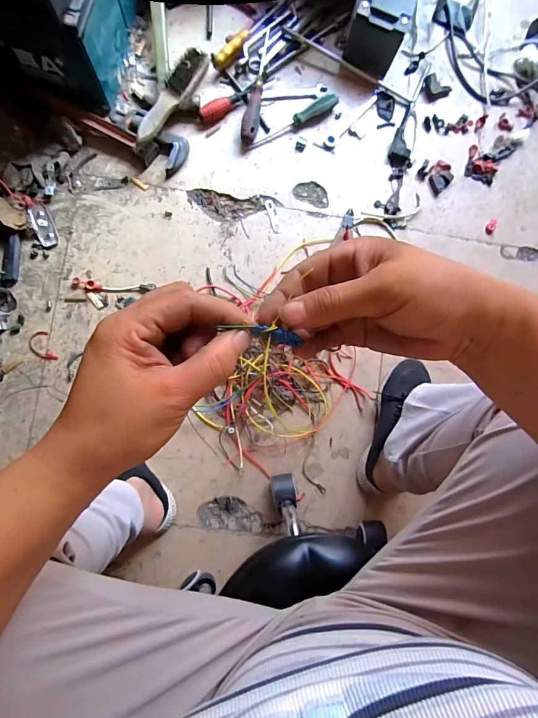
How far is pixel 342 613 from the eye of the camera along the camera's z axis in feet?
1.138

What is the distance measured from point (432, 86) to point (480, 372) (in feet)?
2.560

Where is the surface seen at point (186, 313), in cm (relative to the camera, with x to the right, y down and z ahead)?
(-4.6, -2.5, 21.0)

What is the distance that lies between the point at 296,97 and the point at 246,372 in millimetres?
552

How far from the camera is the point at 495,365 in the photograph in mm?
225

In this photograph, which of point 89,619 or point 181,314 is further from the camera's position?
point 89,619

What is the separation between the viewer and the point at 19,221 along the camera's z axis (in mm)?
661

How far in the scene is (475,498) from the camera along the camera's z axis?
1.096 ft

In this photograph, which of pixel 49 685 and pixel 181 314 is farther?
pixel 49 685

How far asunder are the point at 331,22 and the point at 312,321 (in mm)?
847

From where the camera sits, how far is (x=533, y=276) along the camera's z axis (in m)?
0.761

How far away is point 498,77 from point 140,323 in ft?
3.173

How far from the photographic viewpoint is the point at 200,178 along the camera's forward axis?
0.715 meters

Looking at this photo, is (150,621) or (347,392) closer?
(150,621)

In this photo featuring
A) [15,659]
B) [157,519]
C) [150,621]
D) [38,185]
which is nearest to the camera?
[15,659]

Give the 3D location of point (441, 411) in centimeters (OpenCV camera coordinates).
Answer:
(23.9, 7.2, 52.5)

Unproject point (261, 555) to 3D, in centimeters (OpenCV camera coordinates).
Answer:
(-1.0, 26.2, 50.6)

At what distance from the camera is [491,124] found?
0.771 m

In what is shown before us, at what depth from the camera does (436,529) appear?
0.361m

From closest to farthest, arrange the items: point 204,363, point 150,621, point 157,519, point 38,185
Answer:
point 204,363 → point 150,621 → point 157,519 → point 38,185

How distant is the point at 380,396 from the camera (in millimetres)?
696

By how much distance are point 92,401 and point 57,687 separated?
0.218m

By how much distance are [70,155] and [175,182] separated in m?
0.190
